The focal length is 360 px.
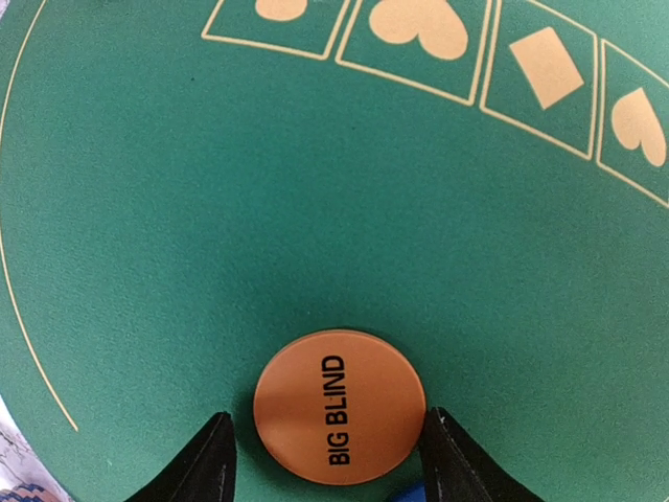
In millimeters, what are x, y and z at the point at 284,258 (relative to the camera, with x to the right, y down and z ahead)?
(-11, 3, 97)

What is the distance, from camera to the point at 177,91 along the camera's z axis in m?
0.10

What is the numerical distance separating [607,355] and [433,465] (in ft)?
0.23

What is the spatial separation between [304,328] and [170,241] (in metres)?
0.05

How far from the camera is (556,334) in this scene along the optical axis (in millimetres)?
94

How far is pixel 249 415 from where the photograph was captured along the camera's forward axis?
0.318ft

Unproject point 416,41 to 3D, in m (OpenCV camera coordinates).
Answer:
(0.028, -0.064, 0.096)

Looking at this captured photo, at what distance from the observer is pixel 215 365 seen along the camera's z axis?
3.84 inches

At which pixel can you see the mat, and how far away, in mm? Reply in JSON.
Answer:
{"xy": [125, 209], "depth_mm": 99}

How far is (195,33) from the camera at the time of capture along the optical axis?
0.10m

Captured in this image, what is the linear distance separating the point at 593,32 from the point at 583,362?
0.12 m

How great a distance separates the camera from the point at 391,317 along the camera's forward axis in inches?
3.77

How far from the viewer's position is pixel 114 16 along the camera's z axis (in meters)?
0.10

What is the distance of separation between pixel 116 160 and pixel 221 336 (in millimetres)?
64

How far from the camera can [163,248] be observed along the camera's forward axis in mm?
98
